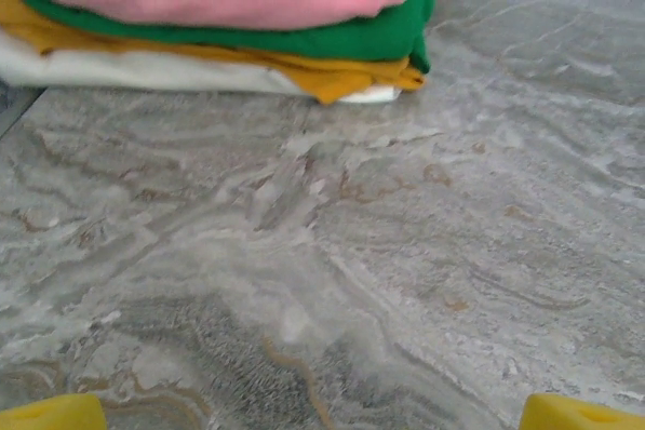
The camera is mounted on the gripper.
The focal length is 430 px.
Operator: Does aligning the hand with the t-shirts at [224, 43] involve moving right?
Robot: No.
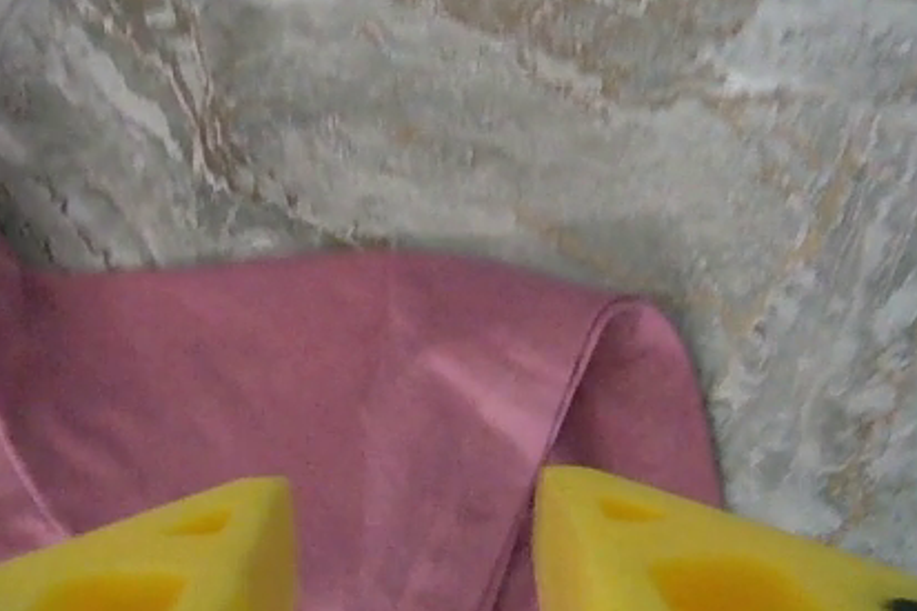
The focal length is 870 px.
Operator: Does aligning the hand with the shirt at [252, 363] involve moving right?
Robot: No.
